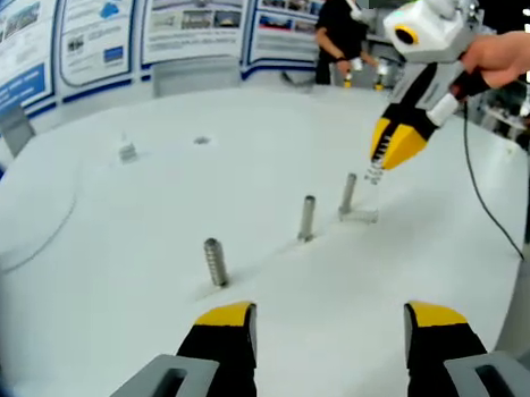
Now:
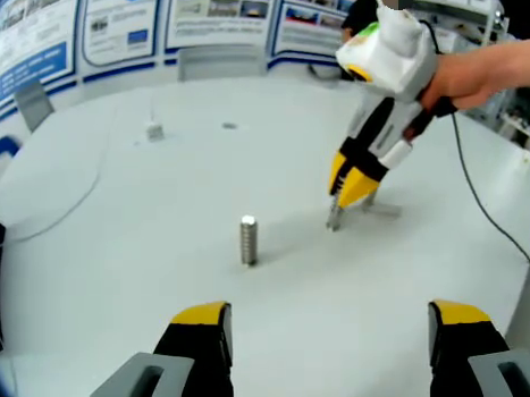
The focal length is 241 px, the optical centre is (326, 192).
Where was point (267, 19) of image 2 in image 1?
[240, 28]
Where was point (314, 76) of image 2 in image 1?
[289, 82]
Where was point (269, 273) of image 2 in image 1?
[241, 292]
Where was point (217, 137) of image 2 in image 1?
[188, 154]
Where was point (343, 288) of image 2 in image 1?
[319, 303]
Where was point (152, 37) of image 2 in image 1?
[128, 54]
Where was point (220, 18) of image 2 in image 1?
[194, 30]
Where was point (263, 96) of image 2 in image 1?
[237, 107]
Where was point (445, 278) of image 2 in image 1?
[430, 282]
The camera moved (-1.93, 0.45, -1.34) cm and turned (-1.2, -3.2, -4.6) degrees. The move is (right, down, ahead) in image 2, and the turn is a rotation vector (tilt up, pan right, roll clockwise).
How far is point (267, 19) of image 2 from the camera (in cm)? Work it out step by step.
Match in image 1: (240, 28)
Lens distortion: too large to triangulate
Estimated depth ≈ 173.1 cm
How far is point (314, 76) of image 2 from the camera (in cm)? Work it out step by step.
Match in image 1: (289, 82)
Lens distortion: too large to triangulate
Estimated depth ≈ 99.1 cm
